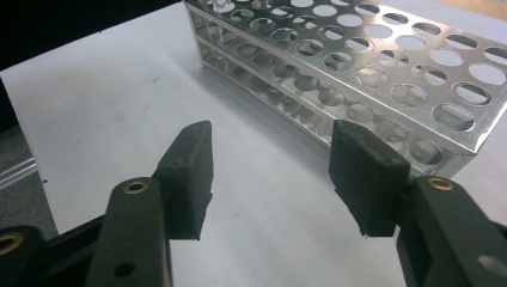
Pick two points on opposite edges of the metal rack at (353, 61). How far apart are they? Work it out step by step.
True span ~ 24.2 cm
Opposite edges: (191, 24), (497, 120)
Span in pixels = sqrt((497 - 191)**2 + (120 - 24)**2) = 321 px
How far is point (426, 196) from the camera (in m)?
0.07
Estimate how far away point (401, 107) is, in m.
0.14
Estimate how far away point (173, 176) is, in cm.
7.4
